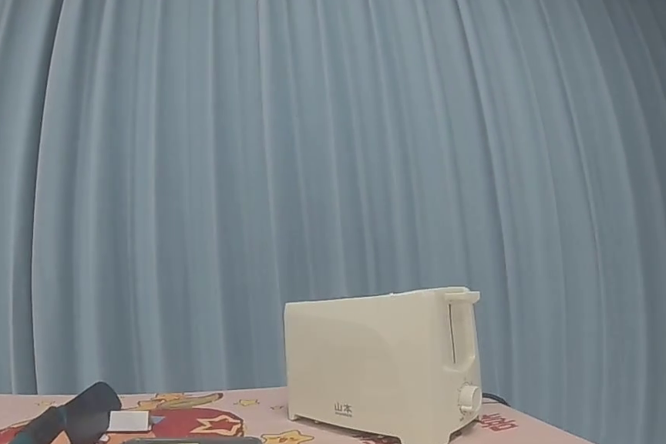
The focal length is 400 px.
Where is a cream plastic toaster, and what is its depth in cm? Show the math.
Location: (371, 364)
Opposite edges: (381, 296), (384, 435)
Apparent span = sqrt((384 - 381)^2 + (435 - 296)^2) = 139 px
Physical span: about 14.7 cm
Depth = focal length * physical span / apparent span = 400 * 14.7 / 139 = 42.3 cm
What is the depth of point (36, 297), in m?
1.185
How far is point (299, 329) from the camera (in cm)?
50.7
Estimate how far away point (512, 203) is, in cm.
130.8
